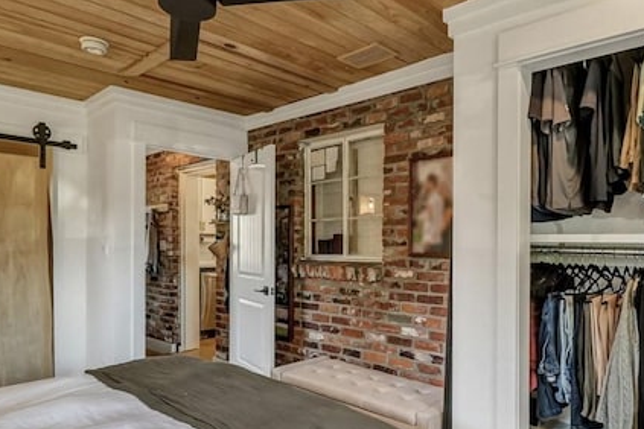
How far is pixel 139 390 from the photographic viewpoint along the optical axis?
1978mm

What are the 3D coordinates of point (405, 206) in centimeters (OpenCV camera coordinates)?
(56, -5, 312)

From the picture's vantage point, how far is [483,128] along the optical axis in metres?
2.18

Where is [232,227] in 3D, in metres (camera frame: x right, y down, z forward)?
(-0.76, 0.12, 4.25)

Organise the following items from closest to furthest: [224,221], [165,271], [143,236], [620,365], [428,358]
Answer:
[620,365] < [428,358] < [143,236] < [224,221] < [165,271]

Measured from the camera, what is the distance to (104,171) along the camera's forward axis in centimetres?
383

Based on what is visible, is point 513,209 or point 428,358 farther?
point 428,358

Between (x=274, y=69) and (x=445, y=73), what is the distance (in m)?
1.09

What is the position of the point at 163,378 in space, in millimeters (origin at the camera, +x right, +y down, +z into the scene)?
(-680, 714, 2117)

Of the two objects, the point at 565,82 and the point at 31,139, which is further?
the point at 31,139

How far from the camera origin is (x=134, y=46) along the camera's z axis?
9.60 feet

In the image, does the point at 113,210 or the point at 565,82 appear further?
the point at 113,210

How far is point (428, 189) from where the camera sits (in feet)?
9.82

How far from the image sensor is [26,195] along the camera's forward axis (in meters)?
3.70

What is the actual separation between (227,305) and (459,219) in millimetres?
3039

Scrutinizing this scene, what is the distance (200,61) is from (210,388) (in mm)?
2043

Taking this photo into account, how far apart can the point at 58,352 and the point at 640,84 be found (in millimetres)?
4163

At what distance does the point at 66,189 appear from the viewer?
13.1 feet

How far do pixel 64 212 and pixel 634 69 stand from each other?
12.8 ft

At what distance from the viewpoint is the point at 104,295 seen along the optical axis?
373 cm

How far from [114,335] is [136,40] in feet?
6.74

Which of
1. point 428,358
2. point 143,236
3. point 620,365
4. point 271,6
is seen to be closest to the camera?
point 620,365

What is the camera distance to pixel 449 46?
9.01ft
